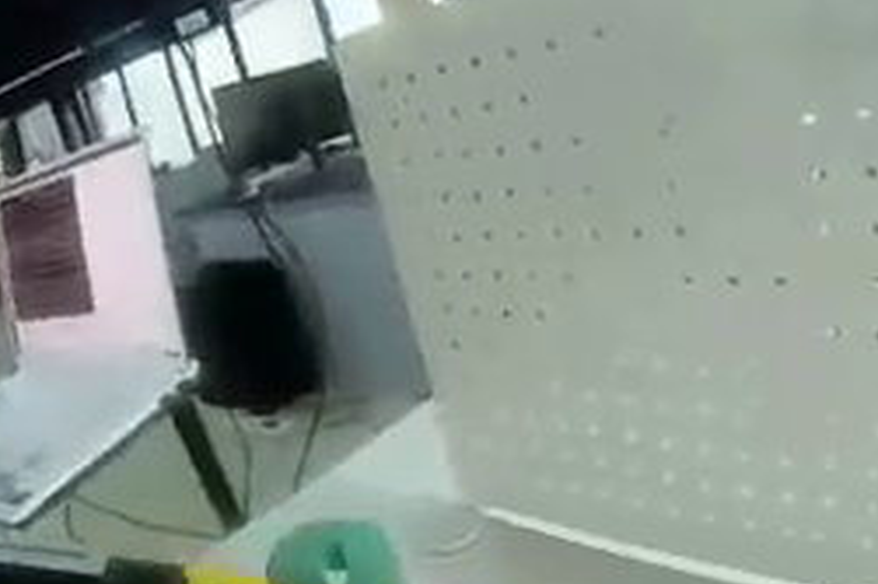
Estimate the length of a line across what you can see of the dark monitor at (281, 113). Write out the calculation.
True span: about 38.3 cm
Edges: (270, 73), (294, 157)
Span in the image = sqrt((294 - 270)^2 + (157 - 73)^2) = 87 px
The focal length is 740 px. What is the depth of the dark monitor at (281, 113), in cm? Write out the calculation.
Distance = focal length * true span / span in the image = 740 * 38.3 / 87 = 325.8 cm
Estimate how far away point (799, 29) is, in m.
0.260
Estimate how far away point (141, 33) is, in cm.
57.9
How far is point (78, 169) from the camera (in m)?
0.772
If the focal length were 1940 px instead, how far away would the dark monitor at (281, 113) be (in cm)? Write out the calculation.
Distance = focal length * true span / span in the image = 1940 * 38.3 / 87 = 854.0 cm
